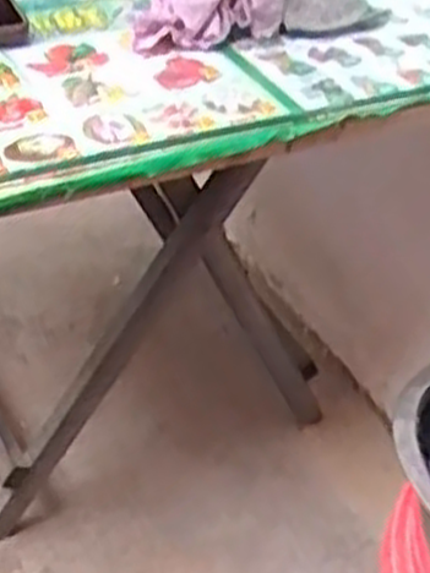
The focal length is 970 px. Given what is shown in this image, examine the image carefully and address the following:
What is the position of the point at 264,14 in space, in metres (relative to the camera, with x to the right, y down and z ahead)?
(0.037, -0.208, 0.800)

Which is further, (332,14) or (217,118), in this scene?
(332,14)

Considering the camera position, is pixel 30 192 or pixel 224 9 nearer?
pixel 30 192

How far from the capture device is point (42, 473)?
3.180 feet

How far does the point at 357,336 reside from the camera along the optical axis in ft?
4.114

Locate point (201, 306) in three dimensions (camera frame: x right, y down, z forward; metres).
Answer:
(-0.018, 0.028, 1.295)

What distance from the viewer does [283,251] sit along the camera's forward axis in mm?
1337

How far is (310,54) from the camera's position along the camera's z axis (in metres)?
0.794

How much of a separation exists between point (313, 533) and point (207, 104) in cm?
53.8

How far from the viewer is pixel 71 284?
1.391 m

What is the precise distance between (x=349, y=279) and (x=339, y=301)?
3.5cm

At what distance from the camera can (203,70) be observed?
2.494ft

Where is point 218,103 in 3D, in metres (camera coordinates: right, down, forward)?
(0.002, -0.129, 0.727)

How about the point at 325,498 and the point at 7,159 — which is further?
the point at 325,498

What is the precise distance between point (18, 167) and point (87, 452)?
1.801 feet

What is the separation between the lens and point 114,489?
1058mm

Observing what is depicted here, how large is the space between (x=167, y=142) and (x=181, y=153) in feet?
0.040

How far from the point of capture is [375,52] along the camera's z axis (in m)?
0.808

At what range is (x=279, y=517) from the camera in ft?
3.515

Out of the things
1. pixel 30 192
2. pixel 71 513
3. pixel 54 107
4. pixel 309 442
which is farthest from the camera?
pixel 309 442

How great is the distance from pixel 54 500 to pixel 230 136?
20.22 inches

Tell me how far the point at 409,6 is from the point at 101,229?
604mm

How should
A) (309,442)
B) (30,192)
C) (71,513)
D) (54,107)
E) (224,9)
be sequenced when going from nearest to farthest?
(30,192), (54,107), (224,9), (71,513), (309,442)
